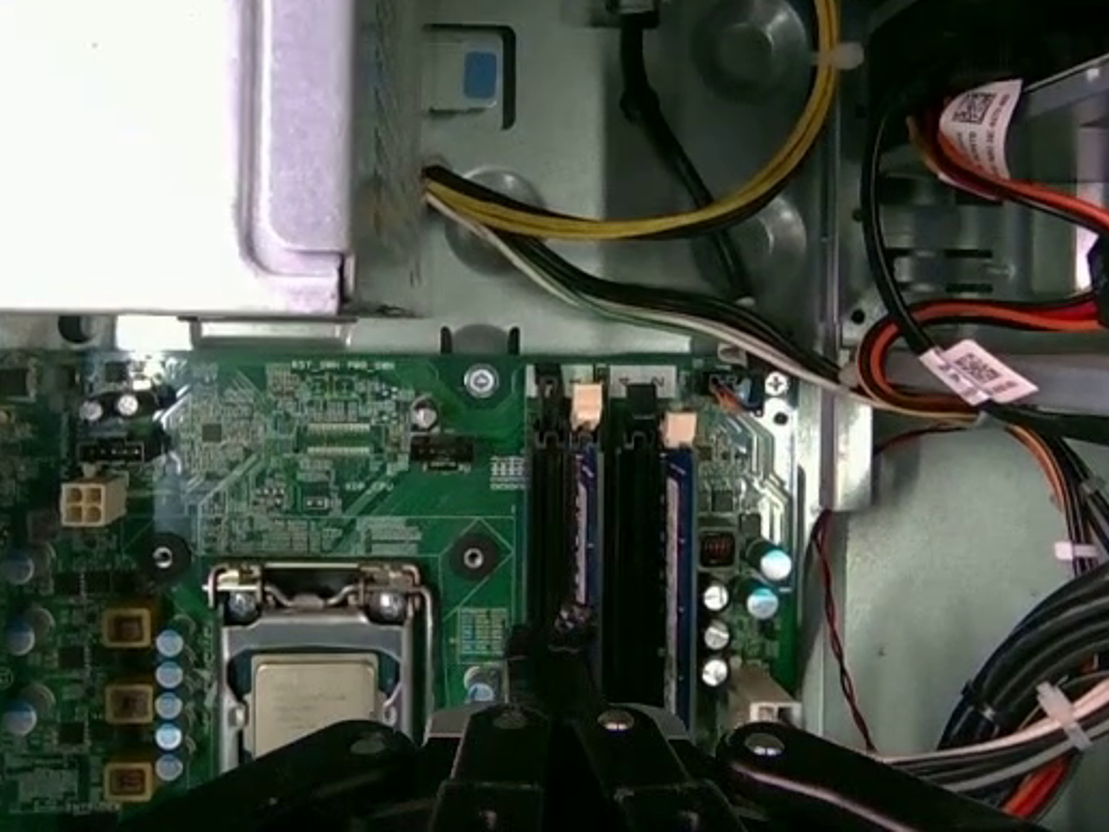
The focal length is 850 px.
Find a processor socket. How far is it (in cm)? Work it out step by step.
Location: (314, 693)
Edge pixels: (248, 706), (381, 706)
Size in pixels = 381 − 248 = 133 px
Physical size ≈ 3.2 cm
Distance from the camera = focal length × physical size / size in pixels = 850 × 3.2 / 133 = 20.5 cm
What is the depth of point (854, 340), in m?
0.217
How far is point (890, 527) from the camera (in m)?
0.231
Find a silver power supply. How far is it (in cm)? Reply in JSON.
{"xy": [46, 37], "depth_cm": 6.5}
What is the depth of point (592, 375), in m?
0.210
